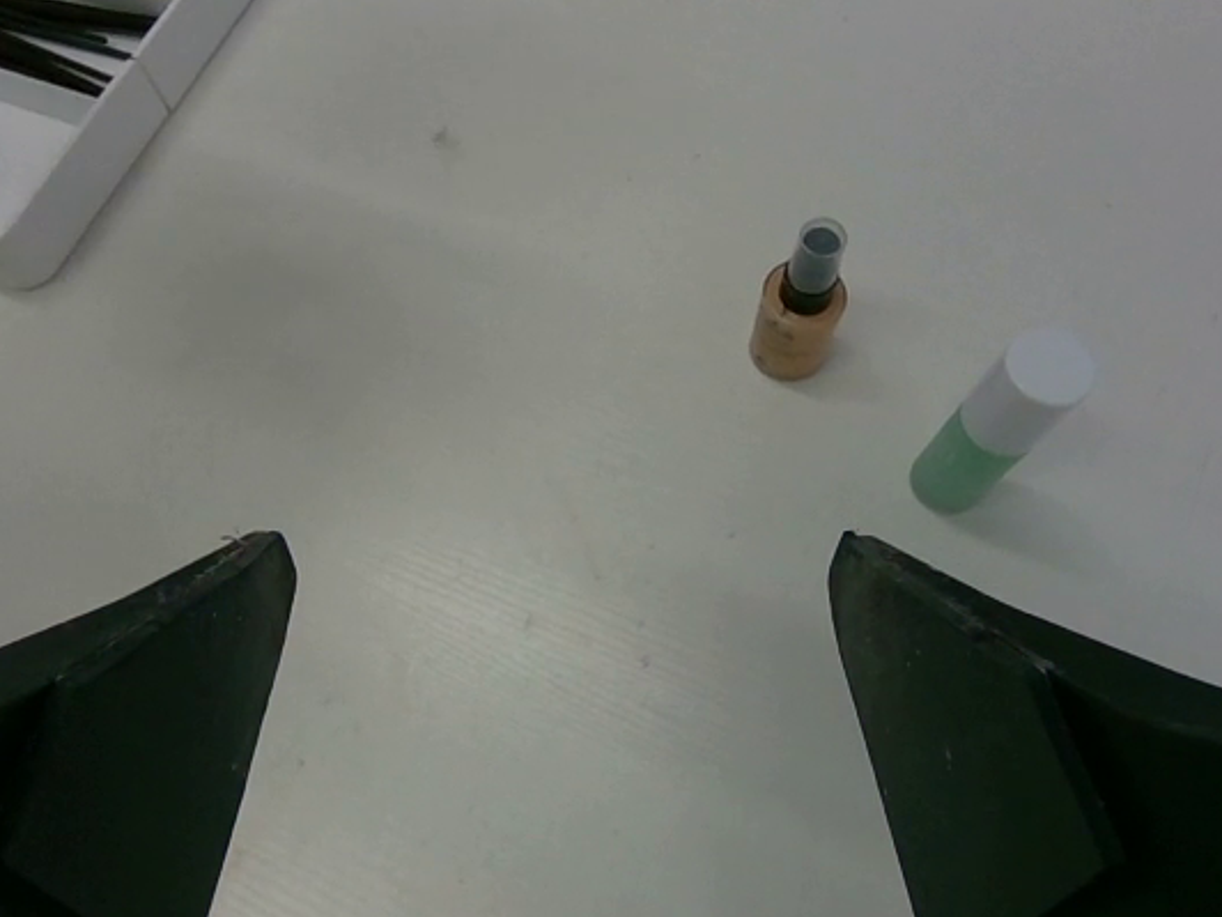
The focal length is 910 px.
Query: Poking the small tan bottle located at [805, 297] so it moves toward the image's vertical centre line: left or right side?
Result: Right
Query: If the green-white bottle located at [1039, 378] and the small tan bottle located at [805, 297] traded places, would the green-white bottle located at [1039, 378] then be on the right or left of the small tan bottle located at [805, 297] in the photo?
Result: Left
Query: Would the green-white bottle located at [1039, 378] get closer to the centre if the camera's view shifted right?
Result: Yes
